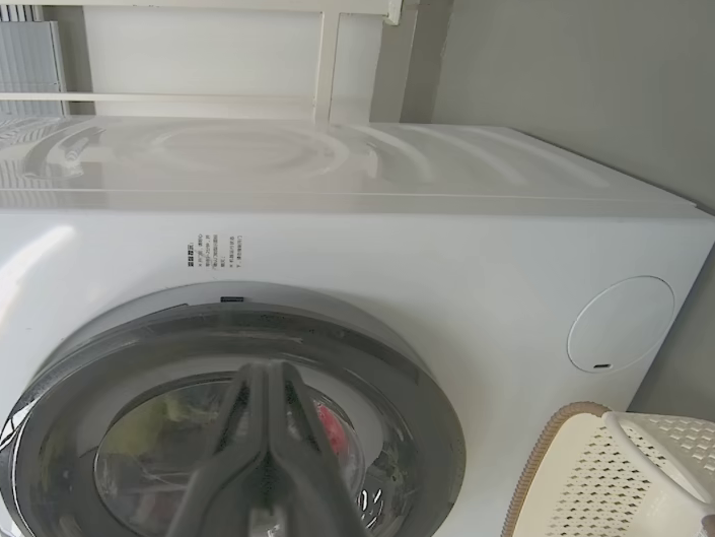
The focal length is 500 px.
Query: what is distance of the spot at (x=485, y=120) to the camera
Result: 796 mm, roughly.
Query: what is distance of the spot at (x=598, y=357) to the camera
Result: 500 mm, roughly.
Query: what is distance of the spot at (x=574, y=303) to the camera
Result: 460 mm, roughly.
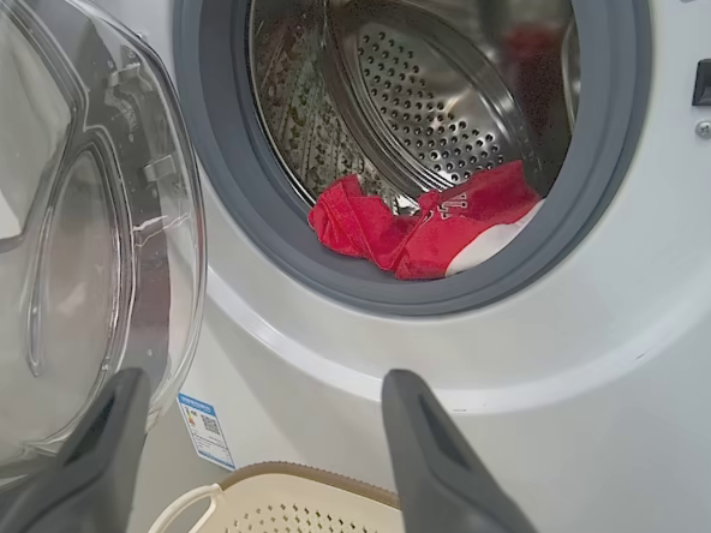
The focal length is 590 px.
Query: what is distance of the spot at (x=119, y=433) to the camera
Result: 82 mm, roughly.
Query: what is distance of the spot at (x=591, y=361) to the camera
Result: 374 mm, roughly.
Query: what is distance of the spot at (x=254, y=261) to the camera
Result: 483 mm, roughly.
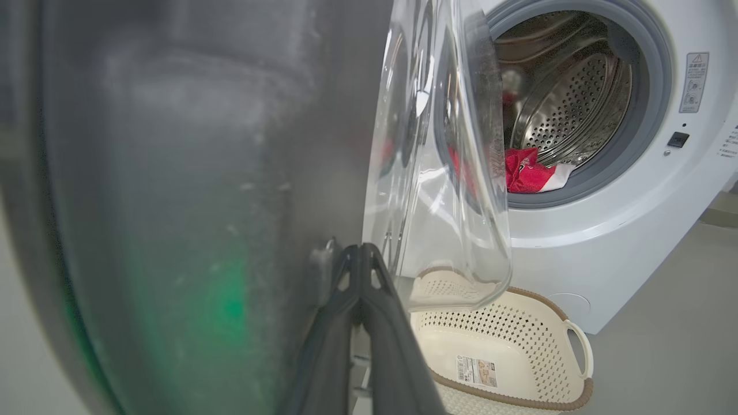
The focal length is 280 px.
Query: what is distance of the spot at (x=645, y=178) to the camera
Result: 408 mm, roughly.
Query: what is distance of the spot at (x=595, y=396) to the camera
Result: 481 mm, roughly.
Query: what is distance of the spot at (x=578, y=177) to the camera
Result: 450 mm, roughly.
